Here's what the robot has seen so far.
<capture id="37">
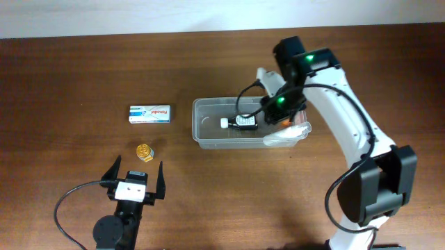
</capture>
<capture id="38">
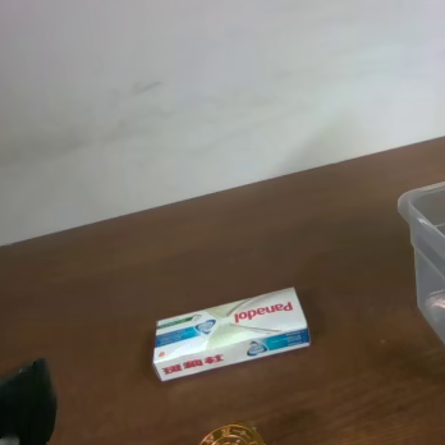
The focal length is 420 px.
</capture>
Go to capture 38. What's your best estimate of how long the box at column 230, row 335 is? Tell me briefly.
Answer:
Around 12.1 cm long.
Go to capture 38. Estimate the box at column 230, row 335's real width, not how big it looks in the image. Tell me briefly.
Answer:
Around 5.0 cm across.
